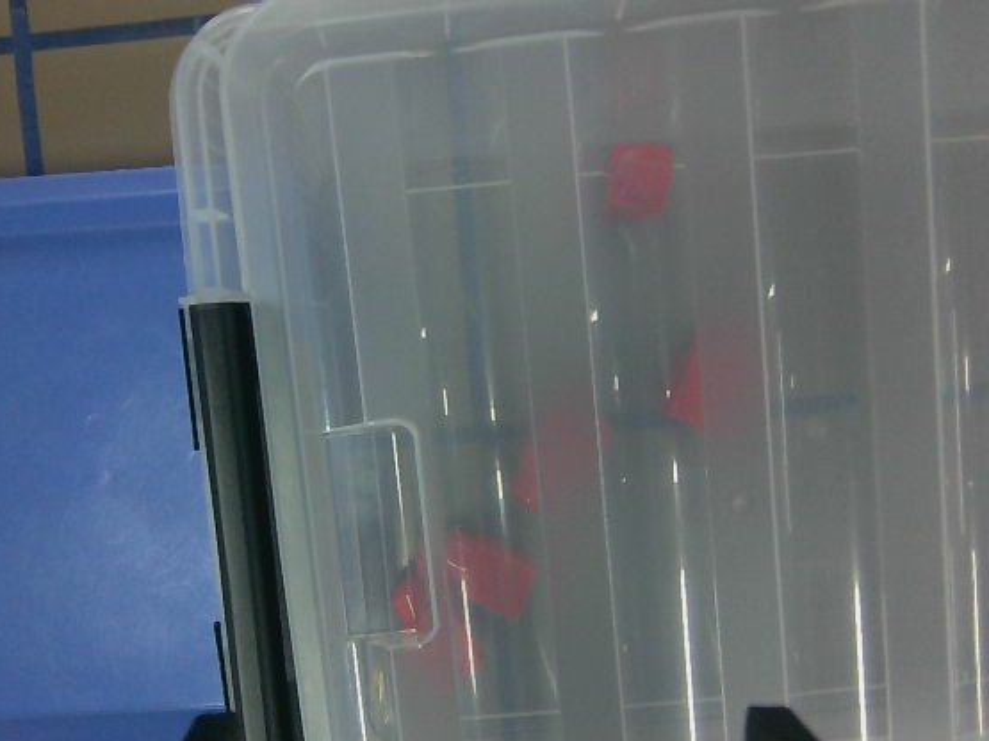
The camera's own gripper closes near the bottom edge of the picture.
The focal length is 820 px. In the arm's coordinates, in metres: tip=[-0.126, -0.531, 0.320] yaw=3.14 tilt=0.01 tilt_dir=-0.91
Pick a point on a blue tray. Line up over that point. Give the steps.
Blue tray: at (29, 481)
Spot straight below the gripper: (450, 479)
Error right in the image ≈ -0.244 m
Error up in the image ≈ 0.001 m
Image right, in the arm's axes = (cos(yaw), sin(yaw)) = (cos(3.14), sin(3.14)) = (-1.000, 0.002)
Image up, in the arm's axes = (-sin(yaw), cos(yaw)) = (-0.002, -1.000)
Move = error right × image right + error up × image up = -0.244 × (-1.000, 0.002) + 0.001 × (-0.002, -1.000) = (0.244, -0.001) m
Goal = tip + move = (-0.126, -0.531) + (0.244, -0.001) = (0.118, -0.532) m
Length of the move = √(0.244² + (-0.001)²) = 0.244 m
Lined up to begin with (within 0.02 m)? 0.244 ≥ 0.02, so no
